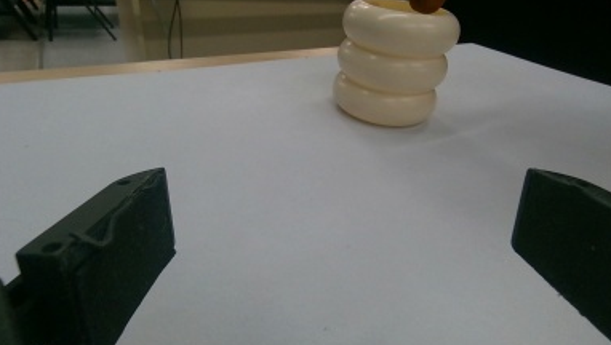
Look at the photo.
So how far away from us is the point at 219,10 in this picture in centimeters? About 147.0 cm.
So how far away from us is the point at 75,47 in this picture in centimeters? About 254.1 cm.
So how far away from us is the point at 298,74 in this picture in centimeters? About 43.4 cm.
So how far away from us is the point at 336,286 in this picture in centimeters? About 17.5 cm.
